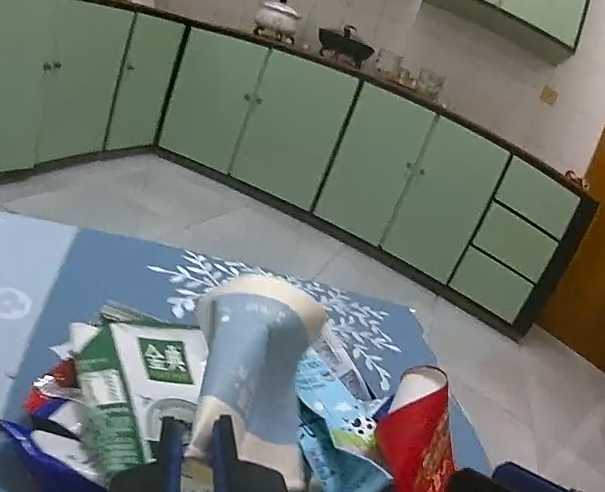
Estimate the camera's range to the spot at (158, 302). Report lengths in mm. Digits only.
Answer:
309
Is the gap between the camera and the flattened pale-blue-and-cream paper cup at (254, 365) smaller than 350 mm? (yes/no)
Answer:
Yes
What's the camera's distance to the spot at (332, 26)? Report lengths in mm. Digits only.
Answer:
2543
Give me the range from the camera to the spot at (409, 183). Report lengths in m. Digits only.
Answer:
2.110
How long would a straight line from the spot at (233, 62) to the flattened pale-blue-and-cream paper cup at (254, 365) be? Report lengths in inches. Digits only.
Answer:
91.2
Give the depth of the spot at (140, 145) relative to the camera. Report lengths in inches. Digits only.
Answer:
93.0
